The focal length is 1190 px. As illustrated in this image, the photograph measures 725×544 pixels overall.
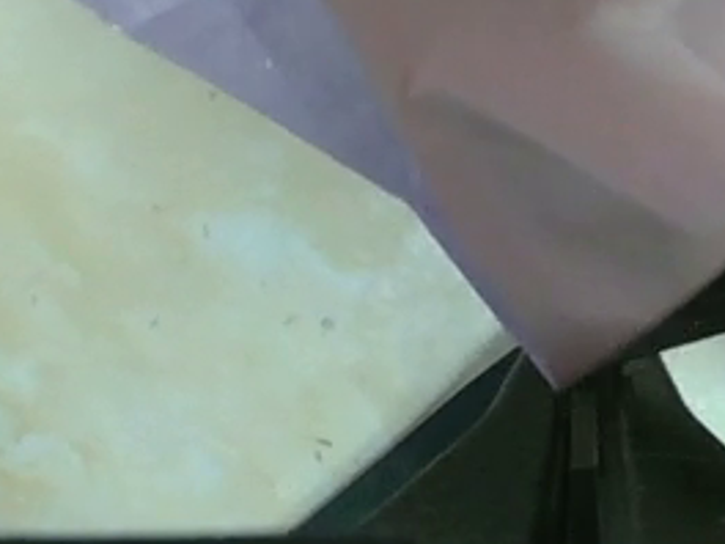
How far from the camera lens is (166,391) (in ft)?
0.66

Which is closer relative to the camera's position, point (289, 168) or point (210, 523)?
point (289, 168)

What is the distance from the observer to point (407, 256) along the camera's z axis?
0.580 feet

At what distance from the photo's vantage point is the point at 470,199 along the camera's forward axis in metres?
0.09

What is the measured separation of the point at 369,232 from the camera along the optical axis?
0.583 feet

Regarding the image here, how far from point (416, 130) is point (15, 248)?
125 millimetres

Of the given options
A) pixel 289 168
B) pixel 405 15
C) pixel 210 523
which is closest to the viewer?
pixel 405 15

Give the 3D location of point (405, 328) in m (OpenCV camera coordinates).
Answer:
(0.007, 0.008, 0.181)

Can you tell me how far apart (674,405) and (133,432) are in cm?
11.8

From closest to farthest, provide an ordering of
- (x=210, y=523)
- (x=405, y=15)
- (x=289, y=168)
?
1. (x=405, y=15)
2. (x=289, y=168)
3. (x=210, y=523)

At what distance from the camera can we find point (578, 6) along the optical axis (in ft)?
0.27

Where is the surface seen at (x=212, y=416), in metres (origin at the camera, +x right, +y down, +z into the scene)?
(-0.023, 0.023, 0.200)

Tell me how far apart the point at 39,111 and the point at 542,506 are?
126 mm

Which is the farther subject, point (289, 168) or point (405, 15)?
point (289, 168)

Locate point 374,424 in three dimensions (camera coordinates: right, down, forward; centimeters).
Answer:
(0.3, 2.3, 19.0)

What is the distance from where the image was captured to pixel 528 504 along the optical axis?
0.09 metres

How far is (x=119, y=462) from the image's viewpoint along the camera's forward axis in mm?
210

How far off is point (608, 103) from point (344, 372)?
0.11m

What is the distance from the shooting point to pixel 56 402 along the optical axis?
0.21 metres

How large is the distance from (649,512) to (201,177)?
0.11 meters

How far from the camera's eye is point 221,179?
0.599 ft
